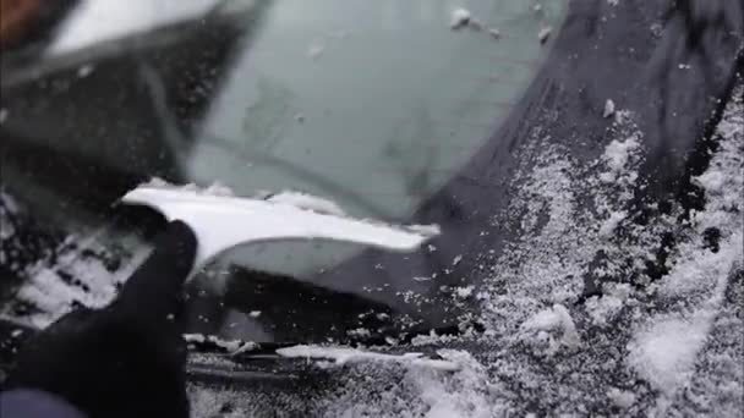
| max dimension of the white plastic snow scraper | 24.0 cm |
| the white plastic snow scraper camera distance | 80.9 cm |
